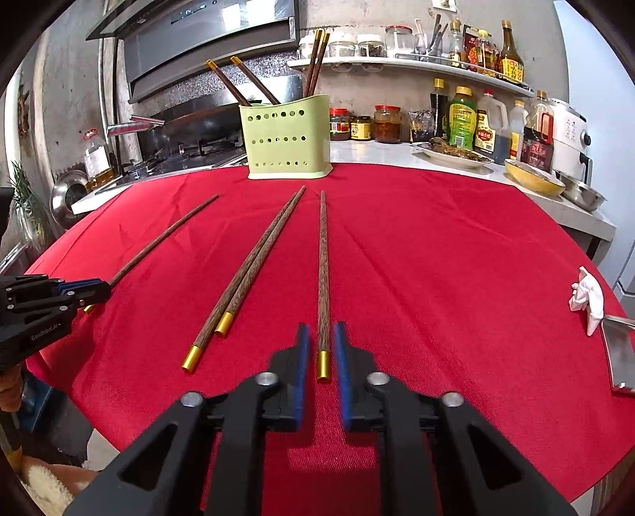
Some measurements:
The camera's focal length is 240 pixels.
**Question:** What's the range from the camera to the holder located at (284, 139)?
a. 68 cm
b. 34 cm
**Answer:** b

**Question:** Is the tablecloth located at (437, 258) further away from the camera than the spot at (241, 294)?
a. Yes
b. No
**Answer:** a

**Question:** Find the depth of the chopsticks located at (254, 262).
a. 19 cm
b. 13 cm
c. 27 cm
d. 9 cm
**Answer:** a

